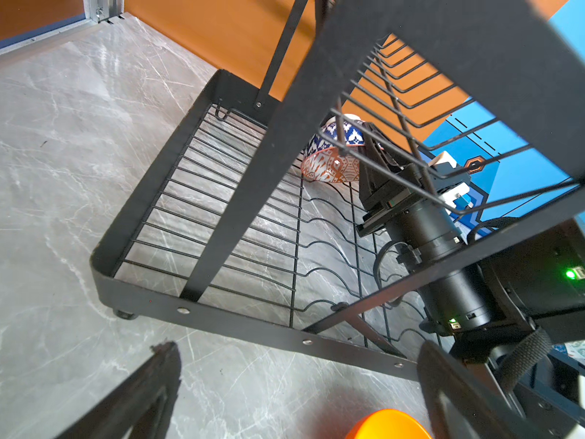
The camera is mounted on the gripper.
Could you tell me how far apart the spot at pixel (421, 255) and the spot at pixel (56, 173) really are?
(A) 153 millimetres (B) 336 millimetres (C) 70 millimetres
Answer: B
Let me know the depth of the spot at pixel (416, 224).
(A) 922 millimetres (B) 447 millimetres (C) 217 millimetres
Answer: C
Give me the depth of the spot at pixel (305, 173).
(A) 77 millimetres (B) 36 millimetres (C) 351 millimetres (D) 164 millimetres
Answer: C
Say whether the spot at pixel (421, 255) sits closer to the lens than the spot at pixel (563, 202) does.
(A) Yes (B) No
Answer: B
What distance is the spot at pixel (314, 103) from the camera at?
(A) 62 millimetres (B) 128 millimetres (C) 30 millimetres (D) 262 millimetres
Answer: A
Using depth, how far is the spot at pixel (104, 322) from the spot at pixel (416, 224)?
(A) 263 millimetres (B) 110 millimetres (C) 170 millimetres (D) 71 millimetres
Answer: A
